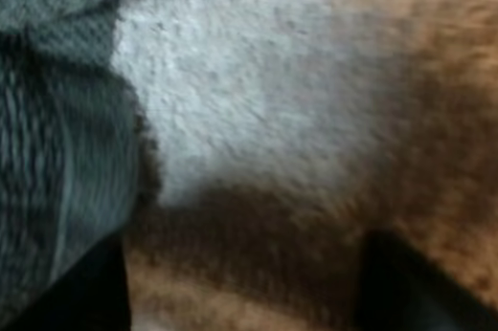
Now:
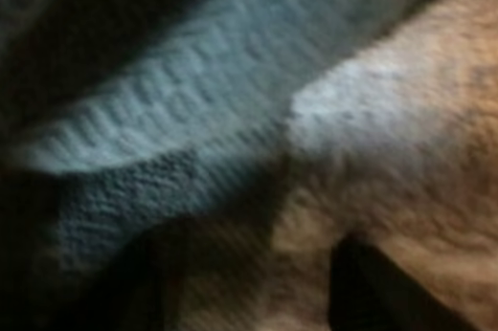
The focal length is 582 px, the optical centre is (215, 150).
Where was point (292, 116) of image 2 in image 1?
[120, 17]
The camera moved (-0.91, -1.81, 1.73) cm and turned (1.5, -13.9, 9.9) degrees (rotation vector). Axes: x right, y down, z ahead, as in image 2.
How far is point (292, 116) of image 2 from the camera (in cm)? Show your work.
In image 1: (120, 17)
Lens distortion: small
Corrected for the turn = (120, 17) rotated by (-1.5, 13.9, -9.9) degrees = (242, 41)
Disparity in y = 41 - 116 = -75 px
Pixels from centre = 41 - 150 = -109 px
Depth = (focal length * move down - pixels from centre * move ahead) / disparity = (582 * (-1.81) - (-109) * 1.73) / (-75) = (-1053.42 - (-188.57)) / (-75) = -864.85 / (-75) = 11.5 cm
